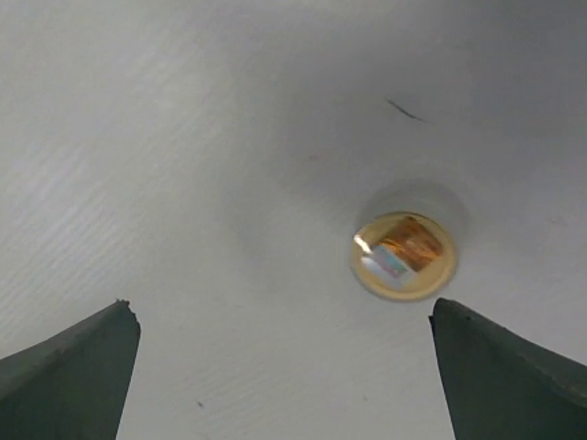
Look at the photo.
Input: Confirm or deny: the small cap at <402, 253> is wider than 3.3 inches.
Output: No.
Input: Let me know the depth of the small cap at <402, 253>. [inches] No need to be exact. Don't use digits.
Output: Seven inches.
